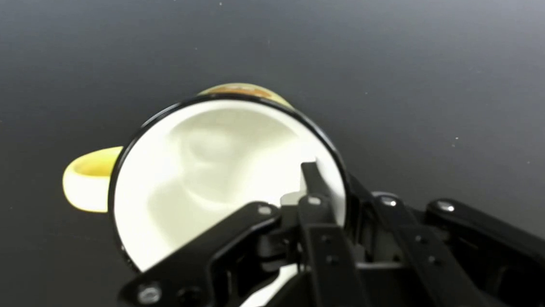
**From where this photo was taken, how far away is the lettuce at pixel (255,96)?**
Not in the image

**Depth estimate for the spot at pixel (430,245), please.**
Approximately 97 mm

**Where in the image do you see the mug cup, and how far from the camera (in mm)?**
(224,160), 190 mm

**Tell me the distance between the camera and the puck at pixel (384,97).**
No puck in view

**the depth at the spot at pixel (38,100)?**
Approximately 205 mm

